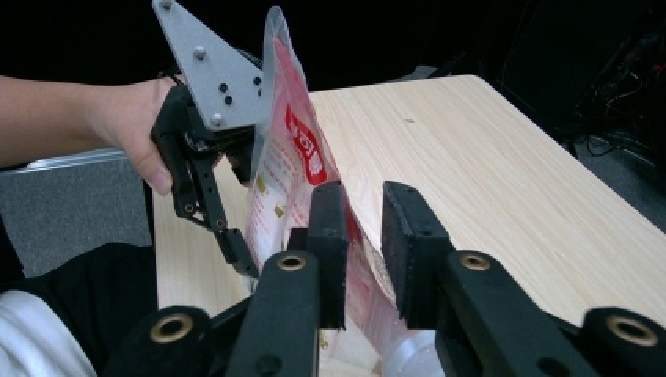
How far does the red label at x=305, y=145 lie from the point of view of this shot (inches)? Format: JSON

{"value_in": 5.8}

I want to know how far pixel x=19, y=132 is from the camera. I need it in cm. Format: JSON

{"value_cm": 28.5}

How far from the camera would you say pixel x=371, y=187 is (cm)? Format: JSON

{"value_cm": 43.8}

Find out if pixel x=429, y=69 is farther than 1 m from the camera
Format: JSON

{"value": true}

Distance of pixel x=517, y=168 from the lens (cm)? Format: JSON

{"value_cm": 49.2}

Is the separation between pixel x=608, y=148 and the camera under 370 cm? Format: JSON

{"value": true}

